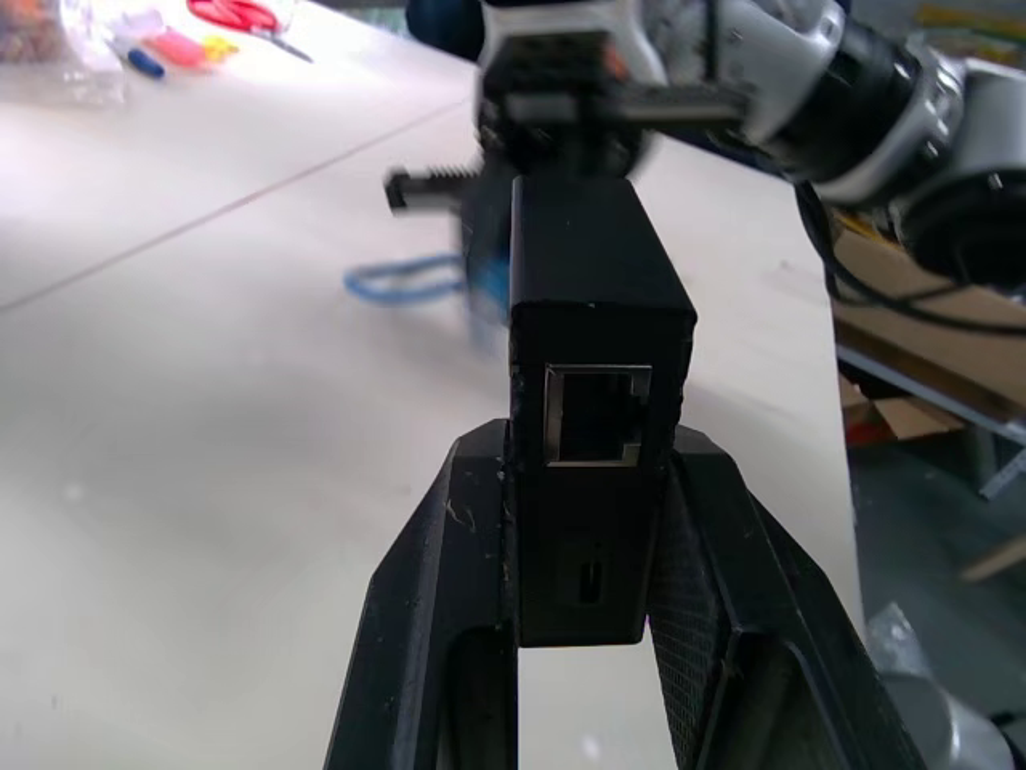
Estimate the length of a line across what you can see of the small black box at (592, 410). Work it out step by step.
Physical size ≈ 2.0 cm
Opposite edges: (512, 410), (678, 410)
Apparent size = 678 − 512 = 166 px
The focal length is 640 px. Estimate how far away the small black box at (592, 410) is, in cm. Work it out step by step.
Distance from the camera = focal length × physical size ÷ apparent size = 640 × 2.0 ÷ 166 = 7.7 cm
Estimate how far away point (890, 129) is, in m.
0.234
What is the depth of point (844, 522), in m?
0.286
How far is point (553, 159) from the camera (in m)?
0.182
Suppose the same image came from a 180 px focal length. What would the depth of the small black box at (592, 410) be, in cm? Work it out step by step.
Distance from the camera = focal length × physical size ÷ apparent size = 180 × 2.0 ÷ 166 = 2.2 cm
